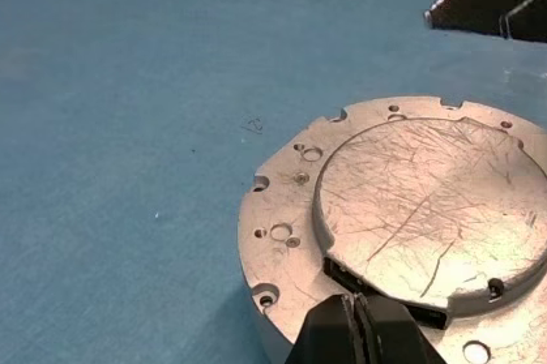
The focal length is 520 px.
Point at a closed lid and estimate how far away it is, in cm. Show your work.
Pixel: (434, 205)
Edges: (327, 164), (546, 265)
Size in the image = √((546 − 327)² + (265 − 164)²) = 241 px
Physical size ≈ 5.5 cm
Distance = focal length × physical size / size in the image = 520 × 5.5 / 241 = 11.9 cm
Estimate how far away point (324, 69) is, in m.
0.27
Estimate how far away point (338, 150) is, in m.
0.13
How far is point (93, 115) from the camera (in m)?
0.23
